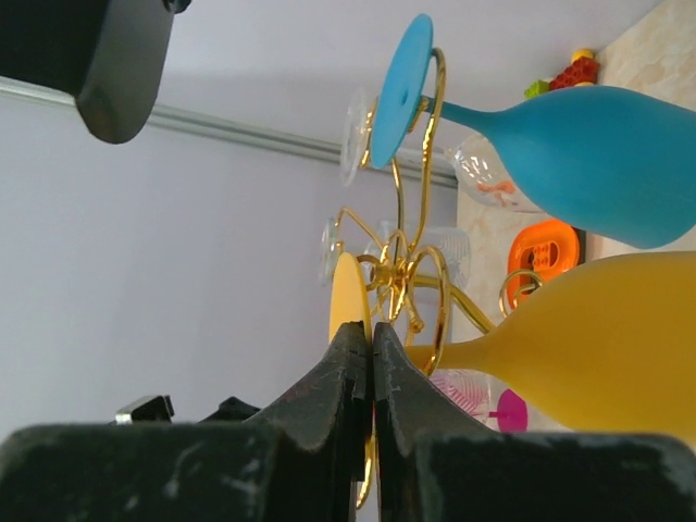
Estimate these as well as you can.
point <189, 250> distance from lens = 83.8 centimeters
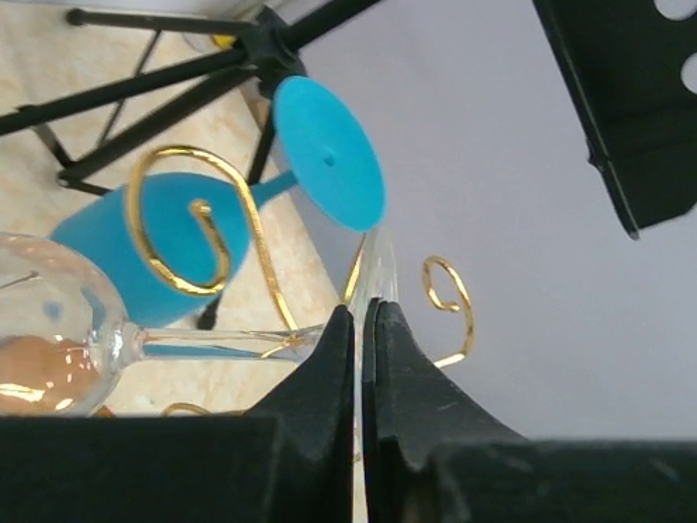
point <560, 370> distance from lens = 87.3 centimeters
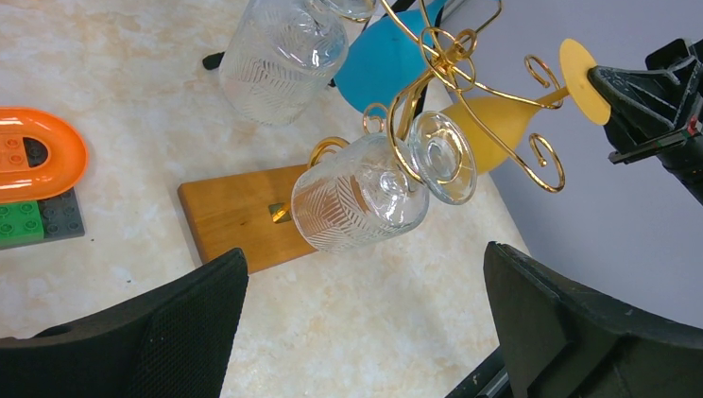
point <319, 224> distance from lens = 27.2 centimeters
